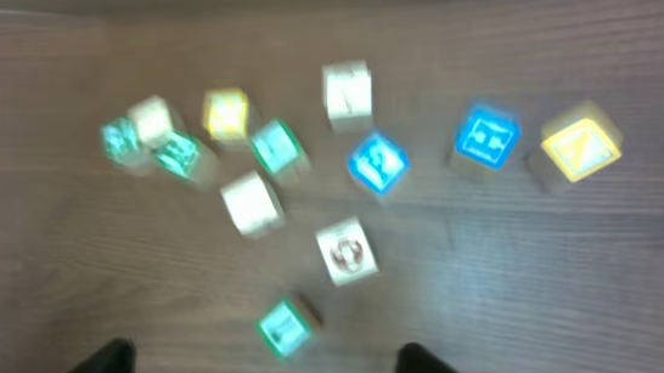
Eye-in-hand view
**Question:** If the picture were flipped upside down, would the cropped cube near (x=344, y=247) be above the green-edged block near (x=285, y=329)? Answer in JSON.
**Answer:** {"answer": "no"}

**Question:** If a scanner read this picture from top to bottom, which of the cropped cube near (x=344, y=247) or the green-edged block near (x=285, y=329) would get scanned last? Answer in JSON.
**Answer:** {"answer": "the green-edged block"}

